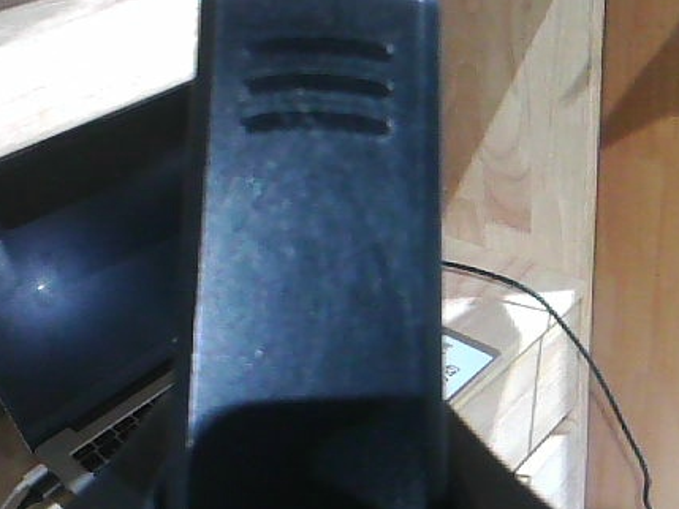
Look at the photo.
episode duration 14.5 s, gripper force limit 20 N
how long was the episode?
14.5 s

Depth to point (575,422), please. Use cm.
Roughly 82.3cm

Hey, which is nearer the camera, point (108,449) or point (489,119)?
Point (108,449)

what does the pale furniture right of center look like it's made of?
It looks like light-coloured wood.

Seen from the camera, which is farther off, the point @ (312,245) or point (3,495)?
Point (3,495)

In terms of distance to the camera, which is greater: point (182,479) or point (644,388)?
Point (644,388)

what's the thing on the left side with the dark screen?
an open laptop

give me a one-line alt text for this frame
A dark slotted part blocks the middle of the view, with a laptop, pale wood and a black cable behind it.

